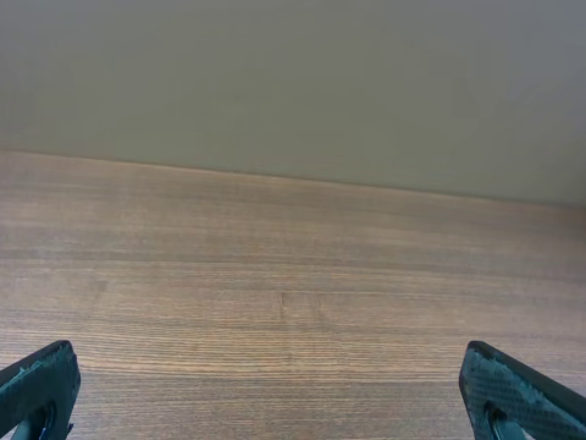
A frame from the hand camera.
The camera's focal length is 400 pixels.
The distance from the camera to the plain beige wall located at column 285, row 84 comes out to fifty-five centimetres.
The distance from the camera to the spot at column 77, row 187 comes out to forty-nine centimetres.
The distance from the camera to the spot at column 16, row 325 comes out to twenty-nine centimetres.
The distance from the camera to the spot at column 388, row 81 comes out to fifty-seven centimetres.
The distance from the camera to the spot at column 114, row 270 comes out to thirty-seven centimetres.
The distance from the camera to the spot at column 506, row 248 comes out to fifty-six centimetres.
